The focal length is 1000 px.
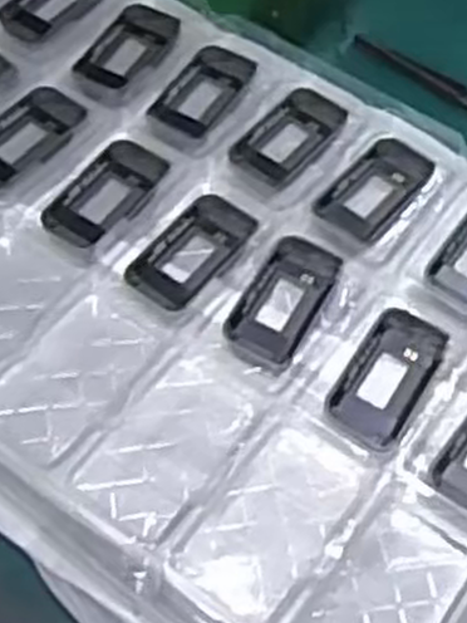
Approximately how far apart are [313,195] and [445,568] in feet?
0.661

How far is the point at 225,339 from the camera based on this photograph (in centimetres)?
48.9

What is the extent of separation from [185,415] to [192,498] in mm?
40

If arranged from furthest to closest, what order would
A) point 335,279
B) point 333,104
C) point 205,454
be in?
point 333,104 → point 335,279 → point 205,454

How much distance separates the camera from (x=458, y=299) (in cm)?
50.7

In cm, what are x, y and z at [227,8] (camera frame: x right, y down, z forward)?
(-0.4, -19.4, 63.5)

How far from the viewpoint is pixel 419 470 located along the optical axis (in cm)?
46.2

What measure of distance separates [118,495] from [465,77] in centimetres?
36.9

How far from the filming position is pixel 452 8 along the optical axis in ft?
2.219

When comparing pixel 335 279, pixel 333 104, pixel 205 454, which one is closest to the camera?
pixel 205 454

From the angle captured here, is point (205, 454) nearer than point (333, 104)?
Yes

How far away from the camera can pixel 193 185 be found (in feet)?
1.740

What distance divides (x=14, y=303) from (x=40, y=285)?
0.61 inches

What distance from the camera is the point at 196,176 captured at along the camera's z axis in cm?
53.3

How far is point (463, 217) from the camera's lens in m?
0.532

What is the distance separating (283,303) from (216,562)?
5.18 inches

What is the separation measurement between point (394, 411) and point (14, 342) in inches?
7.23

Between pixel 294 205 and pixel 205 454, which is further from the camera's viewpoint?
pixel 294 205

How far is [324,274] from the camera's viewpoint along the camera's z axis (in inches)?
20.08

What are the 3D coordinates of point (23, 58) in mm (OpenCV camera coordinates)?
(-121, -145, 569)

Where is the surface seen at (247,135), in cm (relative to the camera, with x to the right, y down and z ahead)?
(0.8, -9.7, 55.1)

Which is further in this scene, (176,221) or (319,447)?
(176,221)

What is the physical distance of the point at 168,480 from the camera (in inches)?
17.91
